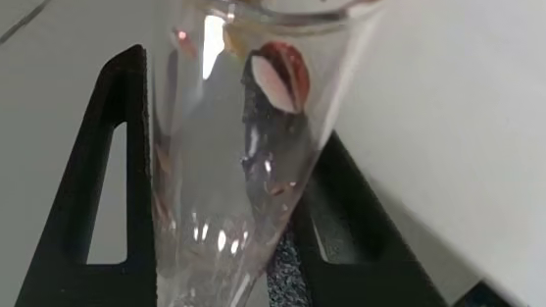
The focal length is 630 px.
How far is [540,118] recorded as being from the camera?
0.317 m

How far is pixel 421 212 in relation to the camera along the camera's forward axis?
66.0 cm

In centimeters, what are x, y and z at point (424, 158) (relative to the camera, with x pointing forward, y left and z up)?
(51.3, -11.1, -0.2)

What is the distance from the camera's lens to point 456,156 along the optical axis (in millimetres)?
454

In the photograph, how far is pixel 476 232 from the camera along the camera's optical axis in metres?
0.549

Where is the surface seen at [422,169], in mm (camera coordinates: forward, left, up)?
(541, -115, -11)

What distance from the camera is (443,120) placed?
42.3 centimetres

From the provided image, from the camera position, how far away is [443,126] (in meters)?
0.429

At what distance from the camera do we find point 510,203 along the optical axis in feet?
1.428

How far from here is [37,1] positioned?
0.474m

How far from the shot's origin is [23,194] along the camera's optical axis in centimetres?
55.7
